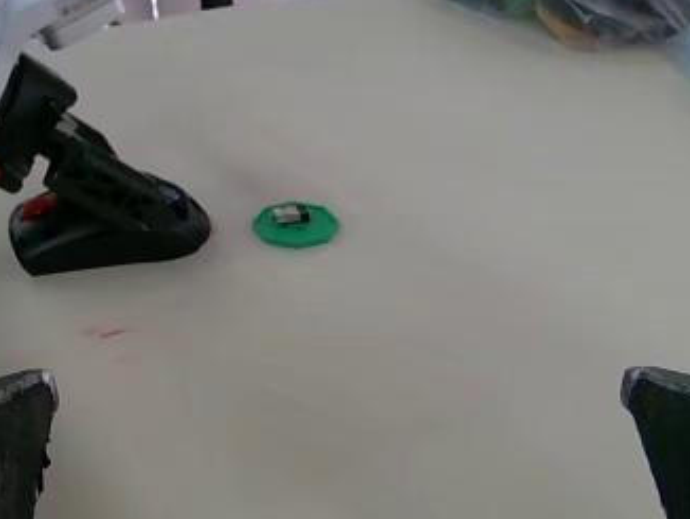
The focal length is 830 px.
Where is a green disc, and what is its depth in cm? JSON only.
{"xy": [282, 223], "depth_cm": 46.3}
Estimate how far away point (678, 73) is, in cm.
65.0
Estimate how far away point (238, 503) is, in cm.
29.8
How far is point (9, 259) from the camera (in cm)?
44.5
